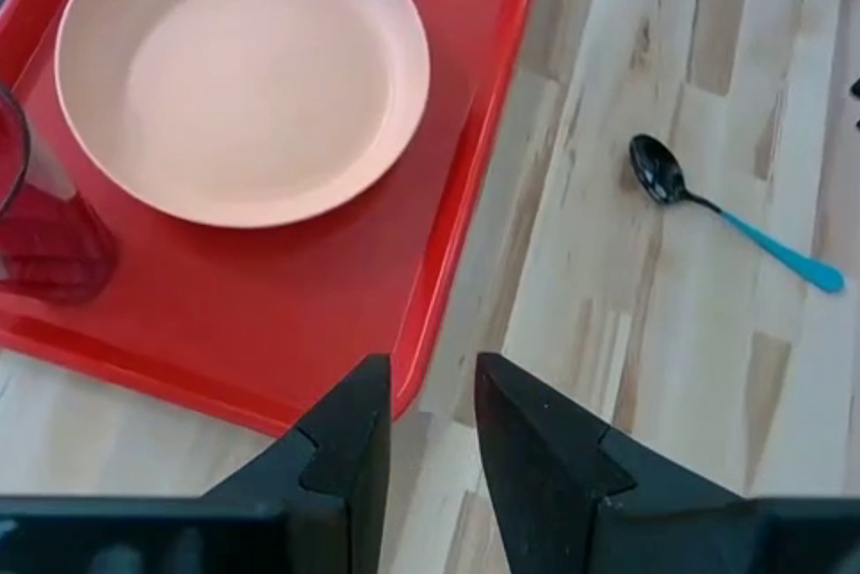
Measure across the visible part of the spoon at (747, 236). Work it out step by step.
True size: about 19.6 cm
Opposite edges: (628, 150), (825, 292)
Size in pixels = sqrt((825 - 628)^2 + (292 - 150)^2) = 243 px
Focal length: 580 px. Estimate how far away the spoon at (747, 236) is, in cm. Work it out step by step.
Depth = focal length * true size / size in pixels = 580 * 19.6 / 243 = 46.8 cm
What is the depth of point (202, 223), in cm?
40.0
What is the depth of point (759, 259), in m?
0.45
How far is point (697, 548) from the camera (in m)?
0.04
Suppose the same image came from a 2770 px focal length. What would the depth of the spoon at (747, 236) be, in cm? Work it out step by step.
Depth = focal length * true size / size in pixels = 2770 * 19.6 / 243 = 223.4 cm
